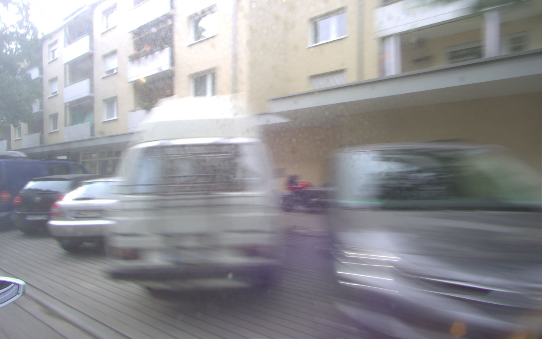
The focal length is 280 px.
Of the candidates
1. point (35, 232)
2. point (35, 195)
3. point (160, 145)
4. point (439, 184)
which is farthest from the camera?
point (35, 232)

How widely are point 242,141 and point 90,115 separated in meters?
20.7

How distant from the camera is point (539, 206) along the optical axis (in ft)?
6.92

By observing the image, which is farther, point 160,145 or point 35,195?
point 35,195

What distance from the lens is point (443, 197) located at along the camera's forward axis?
10.9 feet

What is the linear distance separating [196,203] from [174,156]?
2.14 feet

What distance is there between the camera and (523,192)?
2352 millimetres

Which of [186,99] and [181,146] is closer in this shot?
[181,146]

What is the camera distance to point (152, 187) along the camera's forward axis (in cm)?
281

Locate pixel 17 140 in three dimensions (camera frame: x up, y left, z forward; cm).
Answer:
(323, 2502, 2729)

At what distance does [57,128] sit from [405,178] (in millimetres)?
26888

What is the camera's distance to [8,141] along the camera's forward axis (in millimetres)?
27729

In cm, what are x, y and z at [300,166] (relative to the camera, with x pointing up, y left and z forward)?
(29, -110, 1041)

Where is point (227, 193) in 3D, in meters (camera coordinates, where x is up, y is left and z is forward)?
(-0.18, 0.46, 2.86)

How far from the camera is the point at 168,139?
10.4ft

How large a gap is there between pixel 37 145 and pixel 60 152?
1.57 metres

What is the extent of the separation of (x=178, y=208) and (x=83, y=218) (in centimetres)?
328

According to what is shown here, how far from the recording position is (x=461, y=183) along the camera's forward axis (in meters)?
3.36

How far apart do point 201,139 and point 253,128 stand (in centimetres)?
64

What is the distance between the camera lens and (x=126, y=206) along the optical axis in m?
2.88

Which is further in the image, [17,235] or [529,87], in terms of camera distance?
[17,235]

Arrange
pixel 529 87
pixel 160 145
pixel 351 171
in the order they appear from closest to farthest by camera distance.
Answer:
pixel 351 171
pixel 160 145
pixel 529 87

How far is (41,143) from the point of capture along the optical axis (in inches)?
915
